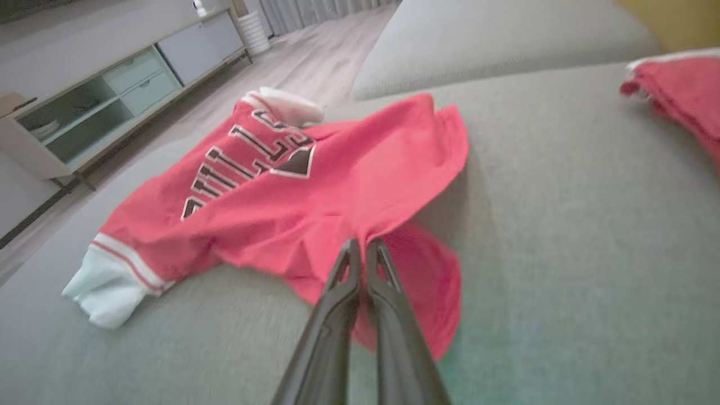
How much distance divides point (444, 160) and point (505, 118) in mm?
111

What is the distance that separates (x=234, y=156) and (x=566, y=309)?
11.52 inches

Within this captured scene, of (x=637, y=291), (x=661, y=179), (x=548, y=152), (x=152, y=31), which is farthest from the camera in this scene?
(x=152, y=31)

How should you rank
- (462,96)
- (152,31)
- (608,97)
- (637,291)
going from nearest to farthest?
(637,291) → (608,97) → (462,96) → (152,31)

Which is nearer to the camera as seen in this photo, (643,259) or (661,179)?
(643,259)

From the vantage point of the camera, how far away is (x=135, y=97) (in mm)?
1755

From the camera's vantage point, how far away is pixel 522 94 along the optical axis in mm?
295

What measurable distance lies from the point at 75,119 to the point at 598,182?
2.414 m

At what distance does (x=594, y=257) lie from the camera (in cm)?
15.7

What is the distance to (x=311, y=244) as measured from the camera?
0.602ft

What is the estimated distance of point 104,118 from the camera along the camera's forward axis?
5.754 ft

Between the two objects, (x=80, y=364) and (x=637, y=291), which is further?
(x=80, y=364)

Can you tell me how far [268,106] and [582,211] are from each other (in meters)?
0.299

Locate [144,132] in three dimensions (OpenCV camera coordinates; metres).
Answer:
(-1.687, -0.724, 2.102)

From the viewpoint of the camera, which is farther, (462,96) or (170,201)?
(462,96)

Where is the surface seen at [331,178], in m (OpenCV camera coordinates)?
(-0.024, -0.039, 0.230)

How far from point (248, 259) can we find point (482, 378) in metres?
0.172

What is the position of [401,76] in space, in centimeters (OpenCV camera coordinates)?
(7.8, -28.9, 53.3)

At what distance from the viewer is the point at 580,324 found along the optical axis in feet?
0.455

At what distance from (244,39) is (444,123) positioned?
315.9 centimetres

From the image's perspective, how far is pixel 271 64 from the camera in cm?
246.4

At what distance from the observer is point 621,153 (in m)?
0.199

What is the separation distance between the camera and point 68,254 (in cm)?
35.1
